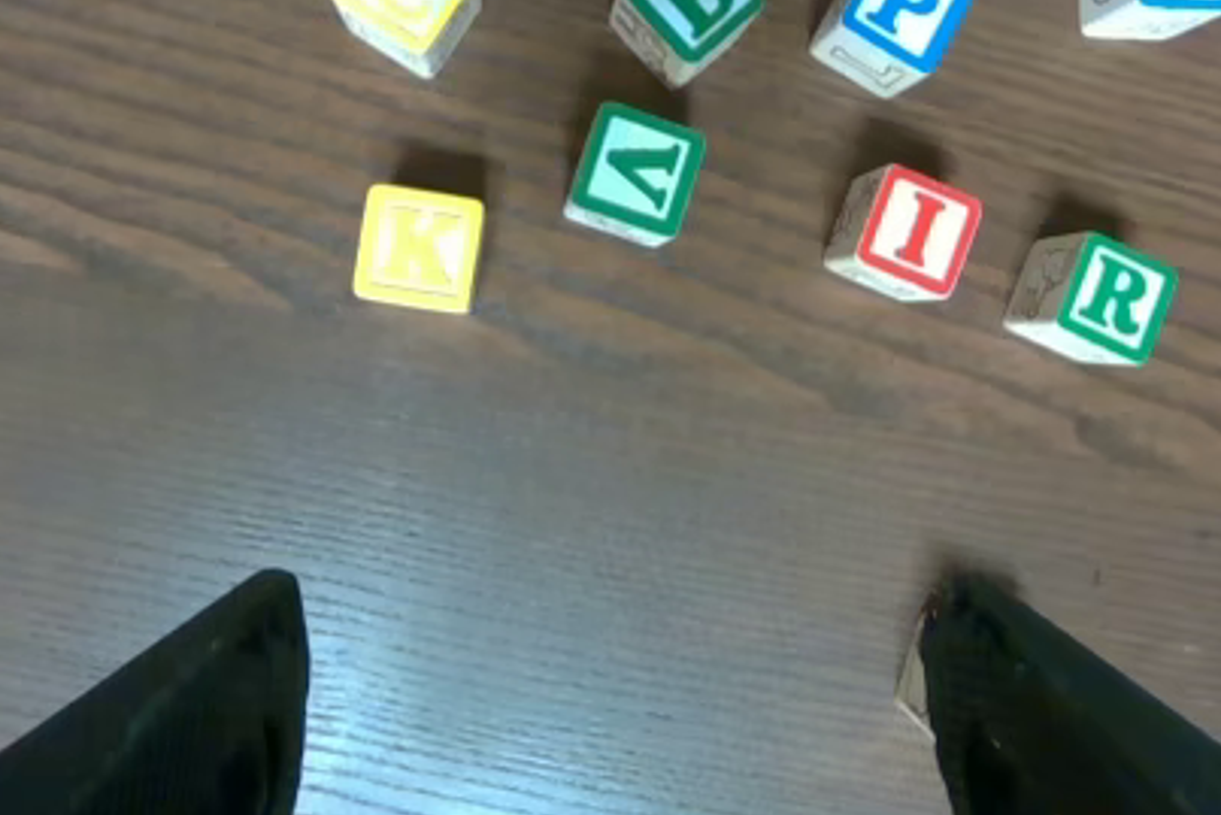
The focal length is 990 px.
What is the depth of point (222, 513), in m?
0.278
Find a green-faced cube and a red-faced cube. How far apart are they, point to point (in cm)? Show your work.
Green-faced cube: pixel (1092, 292), depth ≈ 27.6 cm
Red-faced cube: pixel (910, 219), depth ≈ 27.2 cm
Gap across the image ≈ 5.7 cm
Depth gap = 27.6 − 27.2 = 0.4 cm
Total distance = √(gap across the image² + depth gap²) = √(5.7² + 0.4²) = 5.7 cm
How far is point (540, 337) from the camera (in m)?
0.290
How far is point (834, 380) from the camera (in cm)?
29.8
